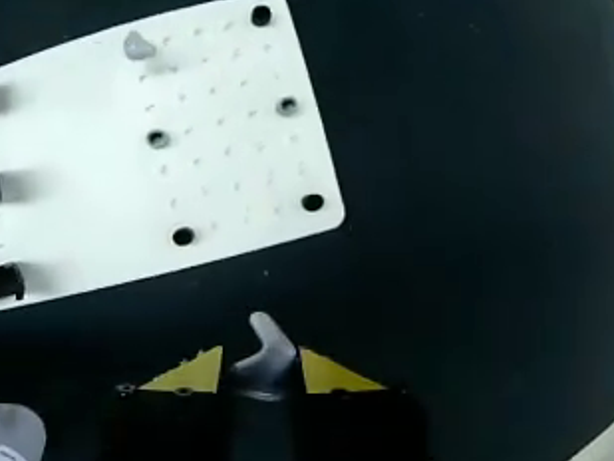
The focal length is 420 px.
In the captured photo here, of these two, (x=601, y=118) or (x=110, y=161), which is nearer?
(x=110, y=161)

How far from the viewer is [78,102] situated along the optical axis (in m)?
0.220

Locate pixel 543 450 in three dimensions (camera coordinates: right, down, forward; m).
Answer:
(0.257, 0.238, 0.353)

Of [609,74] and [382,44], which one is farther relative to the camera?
[609,74]

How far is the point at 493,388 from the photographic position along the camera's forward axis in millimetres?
321

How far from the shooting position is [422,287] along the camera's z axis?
0.953 feet

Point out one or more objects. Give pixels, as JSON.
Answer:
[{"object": "small pale earbud", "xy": [265, 352]}]

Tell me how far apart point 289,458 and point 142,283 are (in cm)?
17.4

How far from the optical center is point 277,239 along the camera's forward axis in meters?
0.257

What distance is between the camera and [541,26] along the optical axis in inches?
11.50

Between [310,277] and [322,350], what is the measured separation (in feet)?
0.177

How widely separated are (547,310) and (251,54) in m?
0.317

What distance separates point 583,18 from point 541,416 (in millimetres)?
385

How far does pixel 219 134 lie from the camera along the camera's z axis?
9.52 inches

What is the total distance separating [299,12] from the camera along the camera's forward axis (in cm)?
24.9

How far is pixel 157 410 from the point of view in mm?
79

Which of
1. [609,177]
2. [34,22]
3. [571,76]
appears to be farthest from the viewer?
[609,177]

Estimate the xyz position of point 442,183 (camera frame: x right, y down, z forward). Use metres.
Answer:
(0.096, -0.031, 0.284)
